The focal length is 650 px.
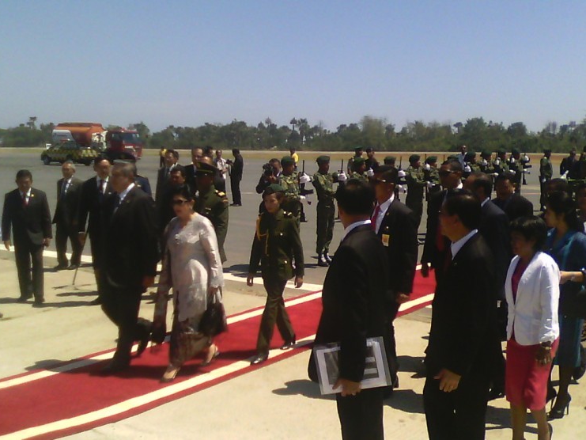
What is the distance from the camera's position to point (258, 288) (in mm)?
9667

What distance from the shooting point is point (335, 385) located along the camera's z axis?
11.0ft

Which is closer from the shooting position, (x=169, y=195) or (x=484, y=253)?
(x=484, y=253)

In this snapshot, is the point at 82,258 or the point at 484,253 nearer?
the point at 484,253

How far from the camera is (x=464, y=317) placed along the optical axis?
3.40 metres

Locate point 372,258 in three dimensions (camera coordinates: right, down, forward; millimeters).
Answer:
(416, 200, 3391)

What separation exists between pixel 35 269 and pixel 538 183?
29825 millimetres

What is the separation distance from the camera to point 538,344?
413 centimetres

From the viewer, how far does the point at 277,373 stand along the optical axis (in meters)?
6.15

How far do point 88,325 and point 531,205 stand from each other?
17.2 ft

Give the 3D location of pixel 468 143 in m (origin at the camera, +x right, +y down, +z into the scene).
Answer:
(19.60, -8.52, 72.83)

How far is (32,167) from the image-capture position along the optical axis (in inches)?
1753

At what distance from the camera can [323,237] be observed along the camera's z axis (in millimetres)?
11522

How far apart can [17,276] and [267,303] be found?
16.9 ft

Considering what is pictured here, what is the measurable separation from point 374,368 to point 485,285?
0.72m

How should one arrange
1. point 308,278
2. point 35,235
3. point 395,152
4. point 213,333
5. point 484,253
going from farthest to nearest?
point 395,152, point 308,278, point 35,235, point 213,333, point 484,253

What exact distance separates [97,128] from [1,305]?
2098 inches

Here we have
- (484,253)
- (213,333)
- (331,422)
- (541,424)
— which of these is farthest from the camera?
(213,333)

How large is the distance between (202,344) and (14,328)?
2.86m

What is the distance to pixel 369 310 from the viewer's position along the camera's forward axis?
3385 mm

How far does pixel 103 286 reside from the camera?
20.2 feet

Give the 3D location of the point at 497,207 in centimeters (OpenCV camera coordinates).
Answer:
(183, -11, 584)

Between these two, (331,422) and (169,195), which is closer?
(331,422)
